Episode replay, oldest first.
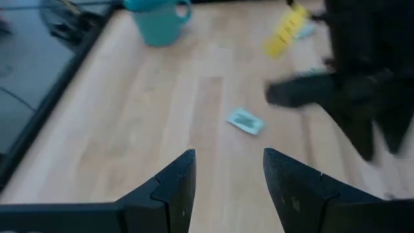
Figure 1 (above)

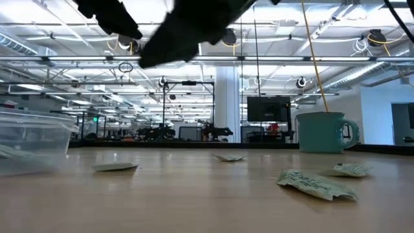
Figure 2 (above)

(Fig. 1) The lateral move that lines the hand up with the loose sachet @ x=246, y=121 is 5.3 cm to the right.
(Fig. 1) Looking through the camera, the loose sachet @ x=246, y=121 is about 36.1 cm away.
